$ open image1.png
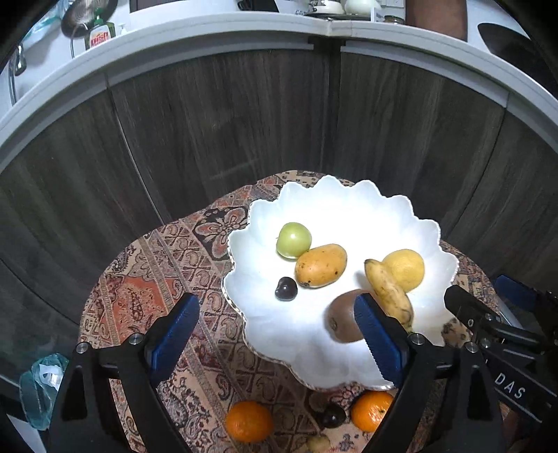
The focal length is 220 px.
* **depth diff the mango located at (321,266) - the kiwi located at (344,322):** 5.2 cm
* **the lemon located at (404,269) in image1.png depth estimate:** 21.6 cm
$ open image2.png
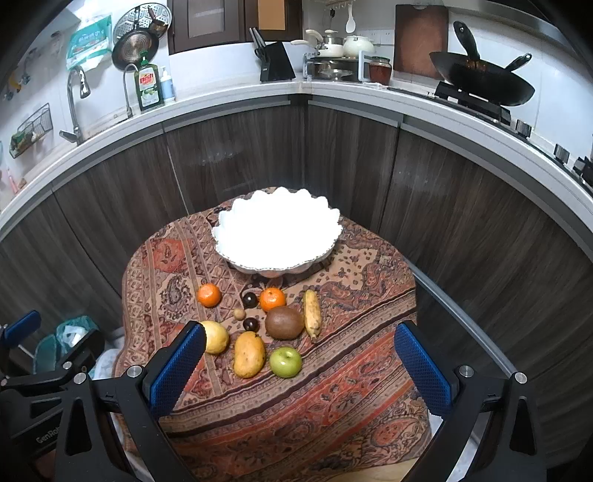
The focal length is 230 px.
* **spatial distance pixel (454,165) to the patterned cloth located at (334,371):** 42.0 cm
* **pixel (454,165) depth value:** 33.0 cm
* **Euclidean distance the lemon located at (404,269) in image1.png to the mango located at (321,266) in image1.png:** 10.0 cm
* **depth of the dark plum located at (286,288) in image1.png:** 24.0 cm
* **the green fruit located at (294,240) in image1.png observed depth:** 26.3 cm
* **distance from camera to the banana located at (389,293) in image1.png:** 20.4 cm
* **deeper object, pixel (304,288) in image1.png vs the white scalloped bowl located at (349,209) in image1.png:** The white scalloped bowl located at (349,209) in image1.png
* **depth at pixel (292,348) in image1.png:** 19.2 cm
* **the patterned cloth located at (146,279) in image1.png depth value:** 27.7 cm
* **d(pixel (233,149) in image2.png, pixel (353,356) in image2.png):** 63.6 cm
